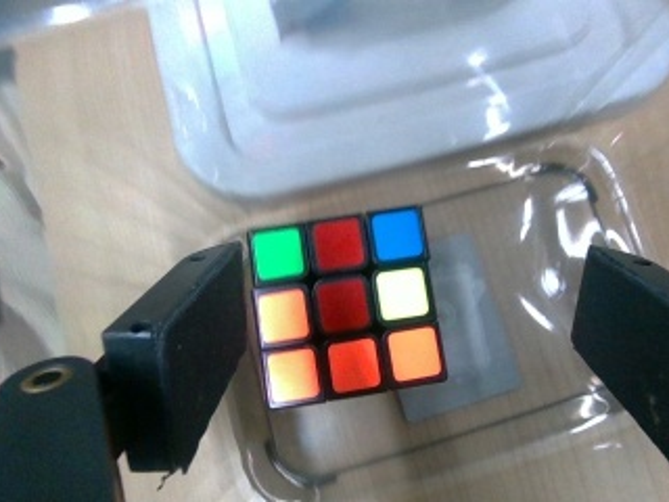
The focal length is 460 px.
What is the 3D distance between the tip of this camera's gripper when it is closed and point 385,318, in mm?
35

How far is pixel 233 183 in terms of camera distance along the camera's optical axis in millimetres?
204

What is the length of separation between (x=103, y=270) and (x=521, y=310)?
187 mm

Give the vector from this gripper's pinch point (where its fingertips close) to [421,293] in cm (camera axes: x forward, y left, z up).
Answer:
(3.3, -1.2, -0.7)

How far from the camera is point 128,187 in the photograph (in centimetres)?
21.5

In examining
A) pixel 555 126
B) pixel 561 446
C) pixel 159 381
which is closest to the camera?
pixel 159 381

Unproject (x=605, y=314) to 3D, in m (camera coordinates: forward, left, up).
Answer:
(0.088, -0.055, -0.013)

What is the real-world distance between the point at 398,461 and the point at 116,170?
181 mm

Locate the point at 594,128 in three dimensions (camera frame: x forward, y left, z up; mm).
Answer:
(208, -124, 58)

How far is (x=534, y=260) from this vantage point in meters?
0.199

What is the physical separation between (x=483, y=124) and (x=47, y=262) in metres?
0.210

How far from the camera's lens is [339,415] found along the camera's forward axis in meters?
0.194

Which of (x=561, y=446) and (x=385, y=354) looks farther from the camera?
(x=561, y=446)

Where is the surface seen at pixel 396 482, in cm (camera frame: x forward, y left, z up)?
(18.9, -2.6, -9.7)

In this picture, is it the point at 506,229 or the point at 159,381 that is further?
the point at 506,229

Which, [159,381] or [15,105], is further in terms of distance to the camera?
[15,105]

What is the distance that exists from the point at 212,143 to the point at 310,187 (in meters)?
0.048

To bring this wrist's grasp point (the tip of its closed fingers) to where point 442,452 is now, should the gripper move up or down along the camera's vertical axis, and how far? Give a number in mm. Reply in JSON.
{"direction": "down", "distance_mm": 79}

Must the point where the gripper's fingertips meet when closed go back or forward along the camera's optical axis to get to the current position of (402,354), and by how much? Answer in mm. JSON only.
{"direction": "forward", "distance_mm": 30}

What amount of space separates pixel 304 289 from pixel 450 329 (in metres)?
0.082

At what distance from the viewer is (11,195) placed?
0.217 metres

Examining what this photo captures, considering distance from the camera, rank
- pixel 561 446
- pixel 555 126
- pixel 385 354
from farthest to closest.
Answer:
pixel 555 126, pixel 561 446, pixel 385 354

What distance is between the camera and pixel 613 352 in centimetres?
8.5

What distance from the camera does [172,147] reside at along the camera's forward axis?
21.7 centimetres

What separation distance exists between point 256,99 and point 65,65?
96 mm

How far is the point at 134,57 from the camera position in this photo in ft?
0.739

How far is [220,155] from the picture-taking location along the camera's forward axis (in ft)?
0.678
